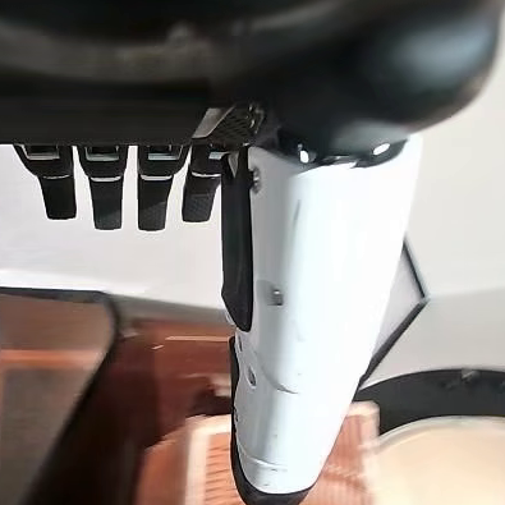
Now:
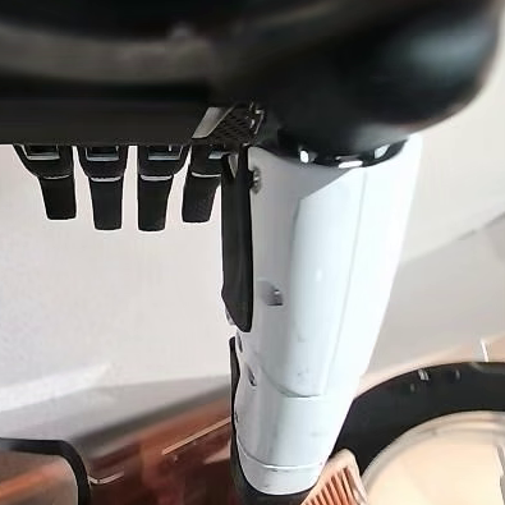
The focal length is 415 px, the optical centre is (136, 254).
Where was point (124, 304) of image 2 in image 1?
[180, 233]
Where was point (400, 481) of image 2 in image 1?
[407, 459]
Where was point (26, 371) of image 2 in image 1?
[75, 262]
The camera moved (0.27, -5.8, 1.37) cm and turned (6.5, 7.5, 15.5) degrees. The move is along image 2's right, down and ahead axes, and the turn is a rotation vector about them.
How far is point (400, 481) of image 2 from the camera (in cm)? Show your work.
In image 1: (407, 459)
Lens distortion: small
With the camera's turn undone = (407, 459) rotated by (-6.5, -7.5, -15.5) degrees = (395, 428)
Disparity in y = 428 - 481 = -53 px
Pixels from centre = 428 - 254 = 174 px
Depth = (focal length * move down - pixels from centre * move ahead) / disparity = (415 * (-5.8) - 174 * 1.37) / (-53) = (-2407 - 238.38) / (-53) = -2645.38 / (-53) = 49.9 cm
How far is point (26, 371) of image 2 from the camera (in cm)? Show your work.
In image 1: (75, 262)
Lens distortion: small
With the camera's turn undone = (75, 262) rotated by (-6.5, -7.5, -15.5) degrees = (29, 334)
Disparity in y = 334 - 371 = -37 px
Pixels from centre = 334 - 254 = 80 px
Depth = (focal length * move down - pixels from centre * move ahead) / disparity = (415 * (-5.8) - 80 * 1.37) / (-37) = (-2407 - 109.6) / (-37) = -2516.6 / (-37) = 68.0 cm
